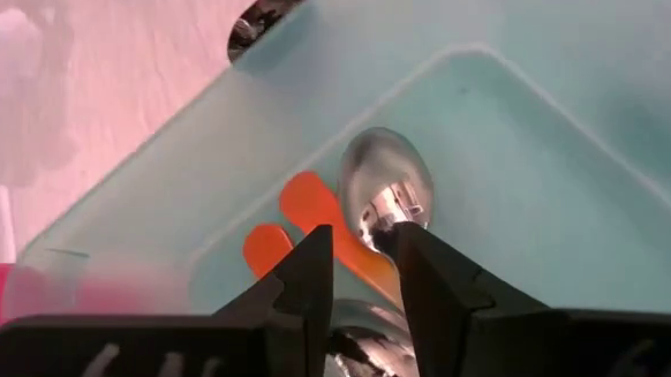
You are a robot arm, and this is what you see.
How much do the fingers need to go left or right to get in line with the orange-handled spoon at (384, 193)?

right 0.4 inches

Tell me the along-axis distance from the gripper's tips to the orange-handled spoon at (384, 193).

0.6 inches

